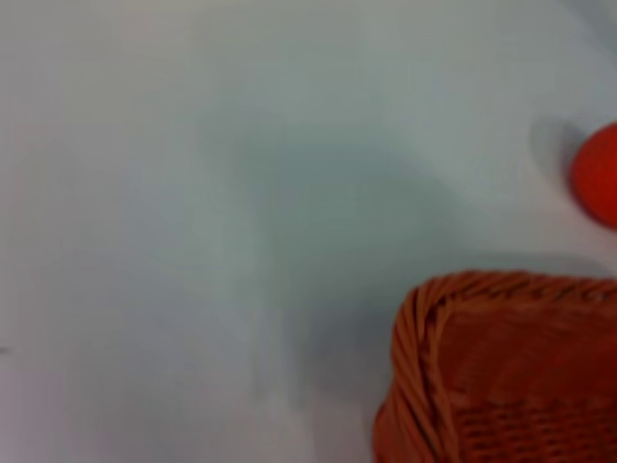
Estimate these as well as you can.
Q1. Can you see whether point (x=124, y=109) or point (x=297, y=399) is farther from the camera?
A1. point (x=124, y=109)

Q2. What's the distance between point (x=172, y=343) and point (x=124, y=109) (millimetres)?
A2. 127 mm

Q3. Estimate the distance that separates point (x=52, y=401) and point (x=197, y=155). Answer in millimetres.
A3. 138 mm

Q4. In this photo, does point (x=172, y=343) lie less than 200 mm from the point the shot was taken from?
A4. no

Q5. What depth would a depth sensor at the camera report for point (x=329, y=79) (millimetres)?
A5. 375 mm

